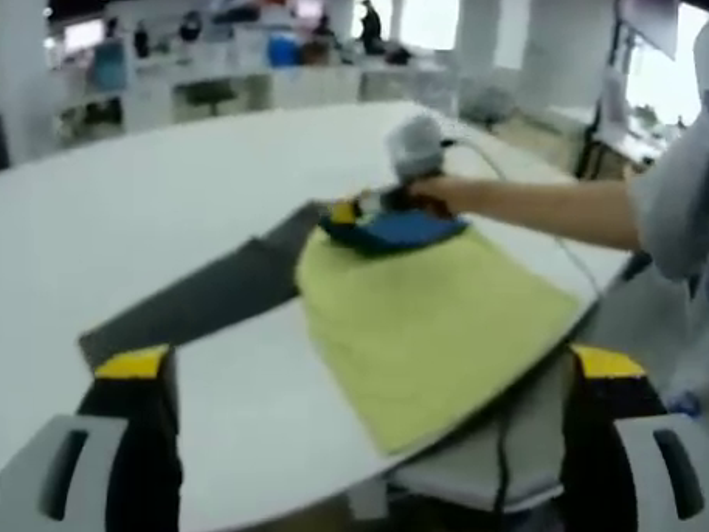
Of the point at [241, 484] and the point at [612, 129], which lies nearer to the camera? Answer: The point at [241, 484].
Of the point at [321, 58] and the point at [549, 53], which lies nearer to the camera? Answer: The point at [321, 58].
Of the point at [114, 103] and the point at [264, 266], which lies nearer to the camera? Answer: The point at [264, 266].
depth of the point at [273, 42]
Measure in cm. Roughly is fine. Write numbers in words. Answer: Two hundred fifteen centimetres.
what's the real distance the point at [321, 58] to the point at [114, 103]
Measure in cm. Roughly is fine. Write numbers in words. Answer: Three hundred twenty-eight centimetres.
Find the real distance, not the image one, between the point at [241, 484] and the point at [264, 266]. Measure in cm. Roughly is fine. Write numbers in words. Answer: Thirty-one centimetres.
